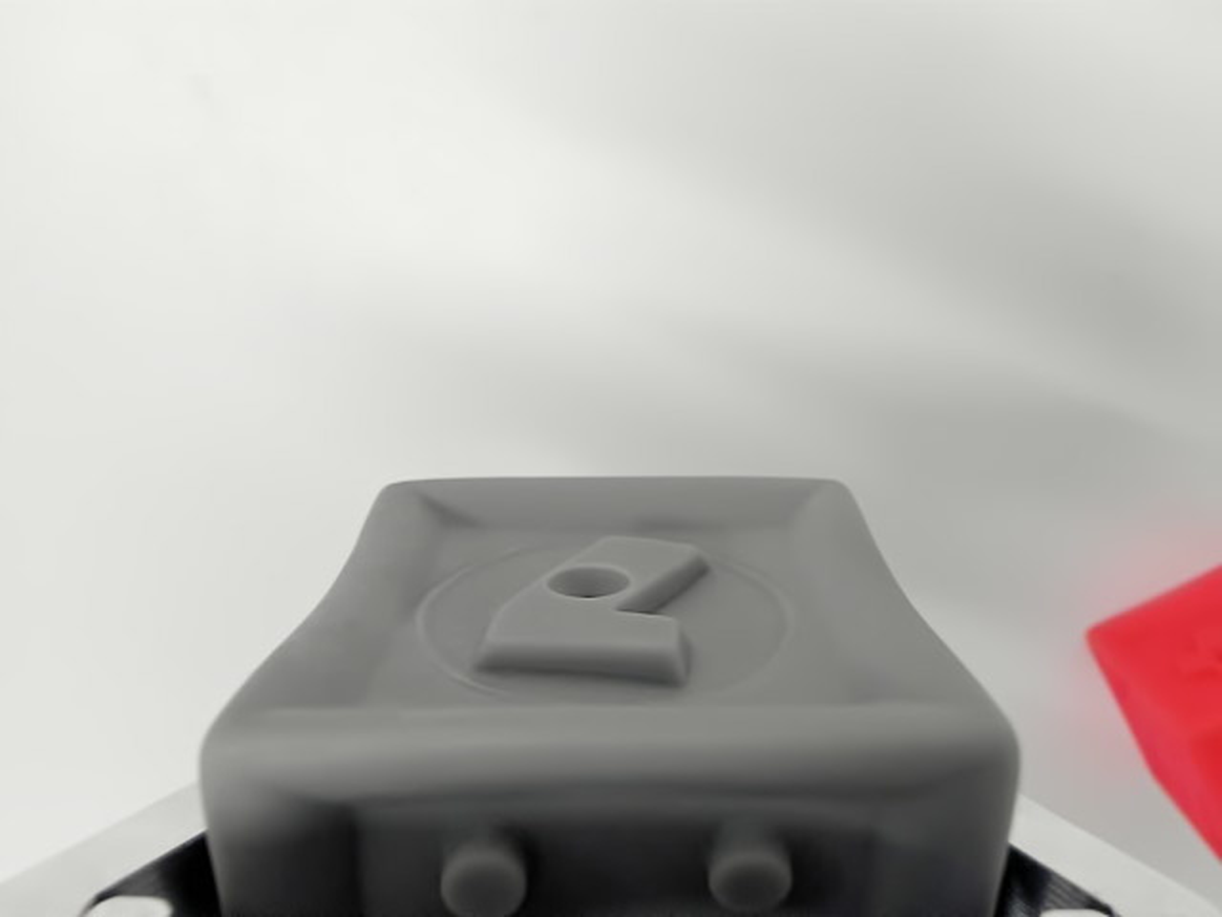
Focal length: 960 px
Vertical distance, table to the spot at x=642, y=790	190 mm
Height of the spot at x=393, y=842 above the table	191 mm
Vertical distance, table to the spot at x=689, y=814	190 mm
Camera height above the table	251 mm
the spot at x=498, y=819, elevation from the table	191 mm
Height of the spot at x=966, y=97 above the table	0 mm
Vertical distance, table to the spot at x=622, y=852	190 mm
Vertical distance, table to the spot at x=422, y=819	191 mm
